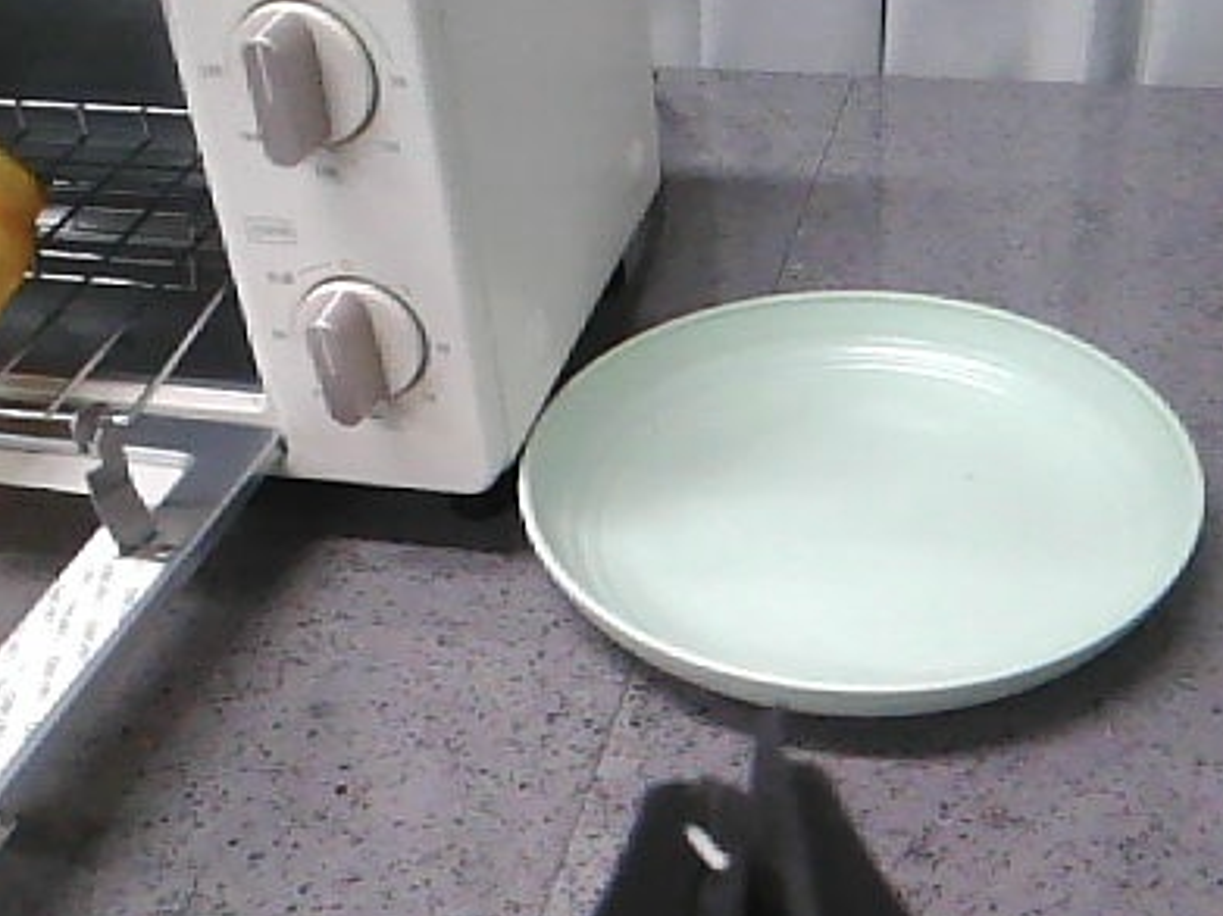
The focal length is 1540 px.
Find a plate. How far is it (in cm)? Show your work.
Pixel: (824, 501)
Opposite edges: (523, 503), (1202, 503)
Apparent size = 1202 − 523 = 679 px
Real size ≈ 18.9 cm
Distance = focal length × real size / apparent size = 1540 × 18.9 / 679 = 42.9 cm
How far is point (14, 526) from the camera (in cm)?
48.0
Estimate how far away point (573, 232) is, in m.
0.48
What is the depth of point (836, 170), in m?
0.67
